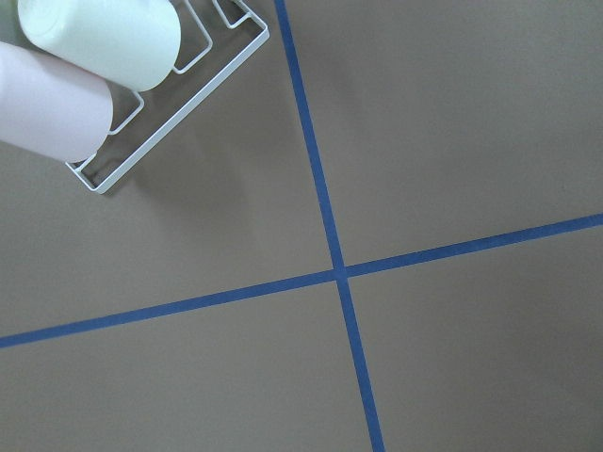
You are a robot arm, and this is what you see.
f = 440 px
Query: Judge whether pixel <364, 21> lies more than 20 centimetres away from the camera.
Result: yep
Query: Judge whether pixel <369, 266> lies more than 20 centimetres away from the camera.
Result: yep
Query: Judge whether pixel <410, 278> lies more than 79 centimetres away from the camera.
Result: nope
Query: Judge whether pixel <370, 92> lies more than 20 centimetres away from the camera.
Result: yep
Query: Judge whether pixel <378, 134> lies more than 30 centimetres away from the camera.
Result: yep
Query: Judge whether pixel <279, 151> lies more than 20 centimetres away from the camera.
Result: yep
